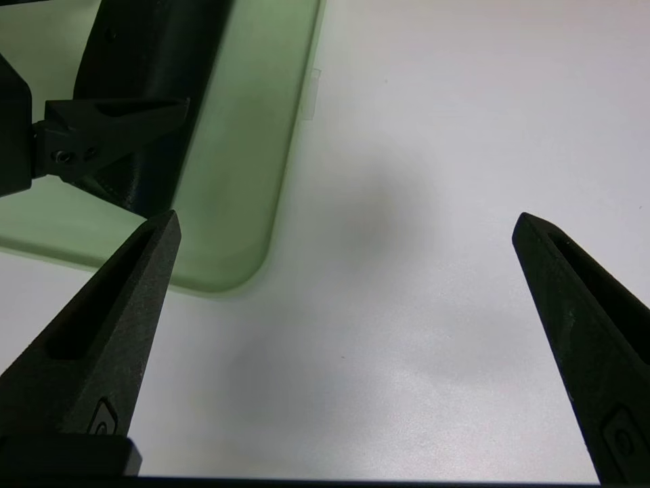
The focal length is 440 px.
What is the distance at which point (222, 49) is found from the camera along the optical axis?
10.19 inches

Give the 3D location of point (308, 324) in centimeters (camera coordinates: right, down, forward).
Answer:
(-1.0, 4.5, 24.5)

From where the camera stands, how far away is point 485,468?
0.23 m

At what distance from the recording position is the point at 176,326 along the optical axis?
0.817 ft

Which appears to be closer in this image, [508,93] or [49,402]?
[49,402]

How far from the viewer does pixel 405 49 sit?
0.25 m

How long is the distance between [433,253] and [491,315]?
0.148 feet

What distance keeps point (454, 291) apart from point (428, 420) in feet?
0.23

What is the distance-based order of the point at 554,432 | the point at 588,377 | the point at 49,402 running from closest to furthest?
the point at 49,402 → the point at 588,377 → the point at 554,432

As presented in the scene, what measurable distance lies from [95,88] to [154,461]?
0.689 ft

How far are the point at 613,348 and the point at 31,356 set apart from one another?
0.10 m

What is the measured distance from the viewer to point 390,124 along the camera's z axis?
0.25 meters

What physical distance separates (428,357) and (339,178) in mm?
110

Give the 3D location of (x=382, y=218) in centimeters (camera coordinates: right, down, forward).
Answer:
(3.2, -1.4, 24.7)

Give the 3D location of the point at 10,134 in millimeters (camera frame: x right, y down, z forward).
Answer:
(-108, -38, 145)

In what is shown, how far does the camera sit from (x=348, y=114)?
0.25m

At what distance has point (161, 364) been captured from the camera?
0.25 metres

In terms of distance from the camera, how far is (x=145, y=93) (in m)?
0.22

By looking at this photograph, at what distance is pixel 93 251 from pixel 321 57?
0.575 feet

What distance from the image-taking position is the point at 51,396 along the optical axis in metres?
0.06

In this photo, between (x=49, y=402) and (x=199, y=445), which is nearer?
(x=49, y=402)

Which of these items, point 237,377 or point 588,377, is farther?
point 237,377

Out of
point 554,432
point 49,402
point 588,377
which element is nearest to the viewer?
point 49,402
